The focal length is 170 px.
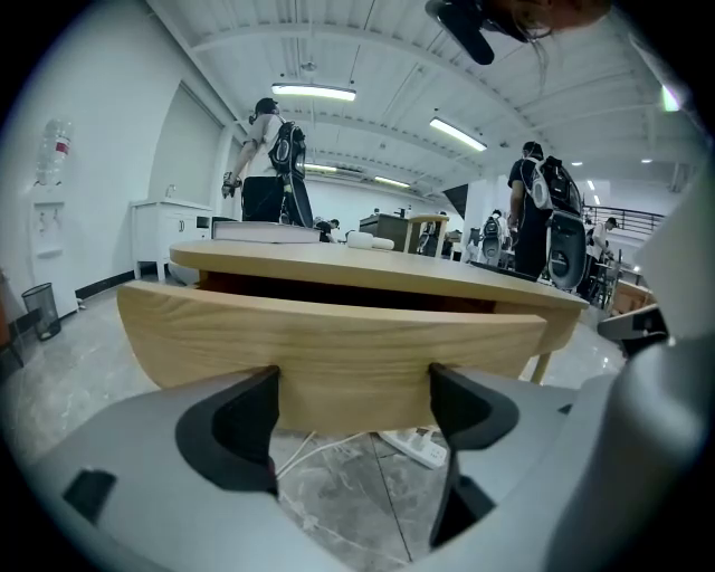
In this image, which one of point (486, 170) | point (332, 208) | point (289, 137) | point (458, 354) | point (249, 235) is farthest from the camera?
point (332, 208)

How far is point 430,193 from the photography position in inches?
217.48

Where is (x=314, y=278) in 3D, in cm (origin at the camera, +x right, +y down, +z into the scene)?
(-3.2, -0.5, 12.4)

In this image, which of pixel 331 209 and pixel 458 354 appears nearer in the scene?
pixel 458 354

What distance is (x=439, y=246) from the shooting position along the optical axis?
0.832 meters

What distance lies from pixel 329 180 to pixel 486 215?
4.786m

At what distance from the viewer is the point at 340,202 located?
5.243 metres

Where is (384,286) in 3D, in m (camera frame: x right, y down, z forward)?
(0.021, 0.001, 0.129)

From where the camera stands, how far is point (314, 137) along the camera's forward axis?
326.0cm

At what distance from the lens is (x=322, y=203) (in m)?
5.171

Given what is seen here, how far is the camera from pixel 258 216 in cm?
104.0

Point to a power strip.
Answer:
(419, 447)

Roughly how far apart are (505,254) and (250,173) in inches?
157.37

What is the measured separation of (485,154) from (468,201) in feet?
4.914

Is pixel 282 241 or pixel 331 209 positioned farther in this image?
pixel 331 209

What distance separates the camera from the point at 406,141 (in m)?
2.811

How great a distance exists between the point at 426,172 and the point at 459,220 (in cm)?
257.2

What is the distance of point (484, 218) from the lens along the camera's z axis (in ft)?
11.541
